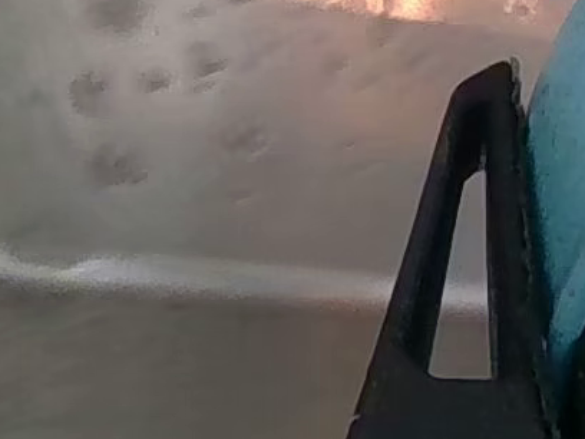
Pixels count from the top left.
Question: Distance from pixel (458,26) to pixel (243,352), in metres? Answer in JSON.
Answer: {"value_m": 0.142}

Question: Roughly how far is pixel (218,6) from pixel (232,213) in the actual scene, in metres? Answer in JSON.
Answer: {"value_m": 0.079}

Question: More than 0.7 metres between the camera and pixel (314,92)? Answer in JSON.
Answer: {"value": false}

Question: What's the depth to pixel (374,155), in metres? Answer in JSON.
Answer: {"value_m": 0.348}

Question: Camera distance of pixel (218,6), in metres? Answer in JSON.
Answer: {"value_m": 0.319}

